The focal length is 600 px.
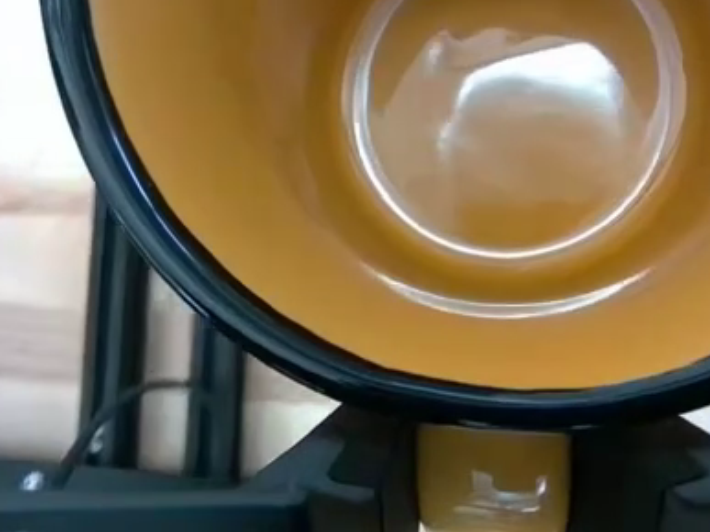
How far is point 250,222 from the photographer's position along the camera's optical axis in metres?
0.09

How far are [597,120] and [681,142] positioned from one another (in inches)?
0.79

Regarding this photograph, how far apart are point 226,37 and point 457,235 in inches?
2.65

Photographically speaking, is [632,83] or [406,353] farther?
[632,83]

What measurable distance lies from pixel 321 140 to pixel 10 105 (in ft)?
0.89

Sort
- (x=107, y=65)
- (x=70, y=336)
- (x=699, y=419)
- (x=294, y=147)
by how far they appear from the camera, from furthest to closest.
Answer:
(x=70, y=336), (x=699, y=419), (x=294, y=147), (x=107, y=65)

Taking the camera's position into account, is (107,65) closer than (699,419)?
Yes

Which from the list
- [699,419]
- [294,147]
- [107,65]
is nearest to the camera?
[107,65]

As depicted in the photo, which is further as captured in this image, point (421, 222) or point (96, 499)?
point (421, 222)

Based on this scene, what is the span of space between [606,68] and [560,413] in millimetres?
101

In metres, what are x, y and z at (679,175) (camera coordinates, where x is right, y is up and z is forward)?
(0.070, 0.020, 0.121)

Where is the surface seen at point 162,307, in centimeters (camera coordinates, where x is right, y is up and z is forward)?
(-9.4, -2.0, 30.6)

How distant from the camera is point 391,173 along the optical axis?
5.66 inches

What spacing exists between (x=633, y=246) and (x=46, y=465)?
29.7 cm

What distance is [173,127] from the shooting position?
0.09m

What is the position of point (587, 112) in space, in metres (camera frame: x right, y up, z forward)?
(0.056, 0.037, 0.136)

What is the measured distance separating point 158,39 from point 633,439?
0.08 metres

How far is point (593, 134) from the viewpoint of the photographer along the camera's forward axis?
0.446 feet

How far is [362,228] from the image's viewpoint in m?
0.13

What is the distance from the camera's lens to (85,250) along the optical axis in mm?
310

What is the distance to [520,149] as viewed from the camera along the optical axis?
14.0 centimetres

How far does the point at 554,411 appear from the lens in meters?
0.06

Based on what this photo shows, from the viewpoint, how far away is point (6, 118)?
1.098 feet
